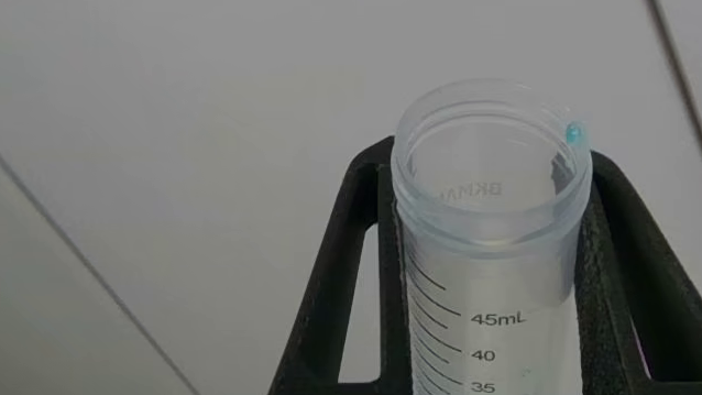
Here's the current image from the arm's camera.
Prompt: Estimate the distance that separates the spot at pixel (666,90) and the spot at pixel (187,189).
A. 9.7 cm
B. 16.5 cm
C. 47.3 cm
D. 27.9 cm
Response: D

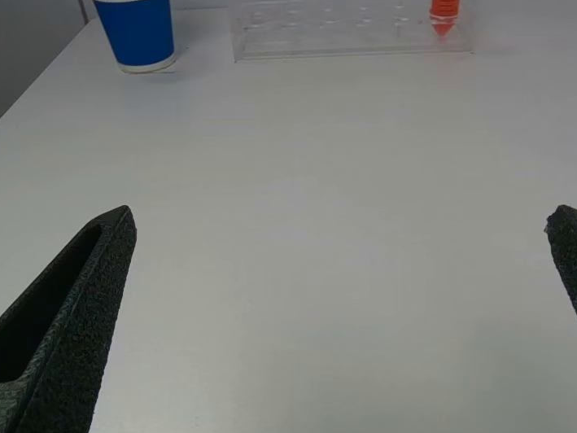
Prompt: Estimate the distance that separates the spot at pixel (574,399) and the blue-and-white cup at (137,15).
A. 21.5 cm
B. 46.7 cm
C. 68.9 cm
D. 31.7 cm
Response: B

